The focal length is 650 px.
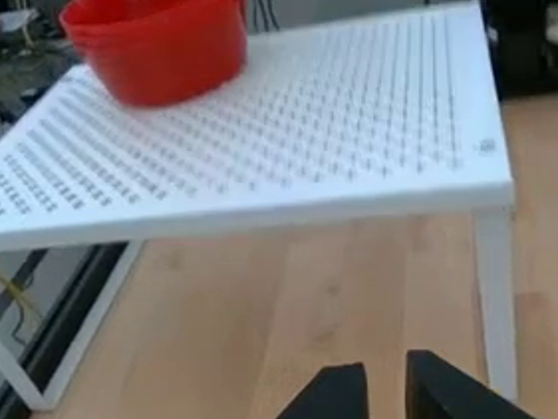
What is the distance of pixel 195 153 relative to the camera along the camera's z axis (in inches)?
14.16

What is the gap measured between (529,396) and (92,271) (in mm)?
352

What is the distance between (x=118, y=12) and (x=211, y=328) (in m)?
0.232

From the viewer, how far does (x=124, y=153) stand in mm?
381

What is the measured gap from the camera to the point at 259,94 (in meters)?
0.406

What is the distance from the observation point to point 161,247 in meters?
0.579

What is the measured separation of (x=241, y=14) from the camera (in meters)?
0.426

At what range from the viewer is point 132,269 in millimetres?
561

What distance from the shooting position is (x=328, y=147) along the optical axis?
331 mm

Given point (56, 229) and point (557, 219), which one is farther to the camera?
point (557, 219)

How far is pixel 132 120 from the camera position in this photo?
0.420m

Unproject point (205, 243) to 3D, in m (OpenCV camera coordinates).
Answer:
(-0.063, 0.030, 0.566)

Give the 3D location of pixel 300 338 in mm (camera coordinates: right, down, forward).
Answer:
(15, 90, 441)

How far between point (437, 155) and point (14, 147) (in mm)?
274

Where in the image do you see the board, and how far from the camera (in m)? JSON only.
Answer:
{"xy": [271, 116], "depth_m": 0.376}

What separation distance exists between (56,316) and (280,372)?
18.8 centimetres

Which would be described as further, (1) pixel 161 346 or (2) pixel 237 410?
(1) pixel 161 346

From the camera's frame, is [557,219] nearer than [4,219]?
No
